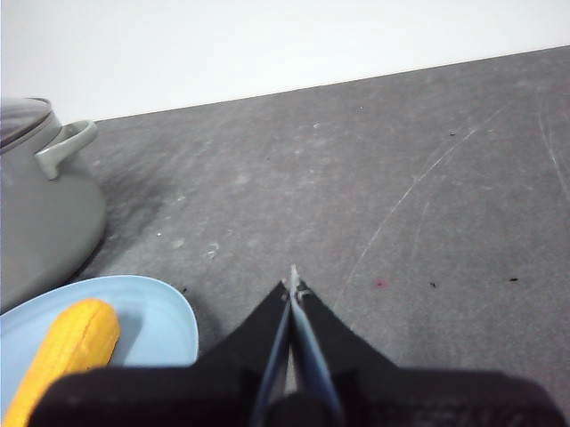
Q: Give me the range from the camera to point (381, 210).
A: 37.4 cm.
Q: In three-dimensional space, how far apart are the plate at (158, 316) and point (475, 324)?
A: 22.2 cm.
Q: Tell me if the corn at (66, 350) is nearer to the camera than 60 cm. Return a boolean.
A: True
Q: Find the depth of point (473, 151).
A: 43.2 cm.
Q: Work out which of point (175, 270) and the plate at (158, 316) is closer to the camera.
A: The plate at (158, 316).
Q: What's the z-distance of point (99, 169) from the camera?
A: 60.9 cm.
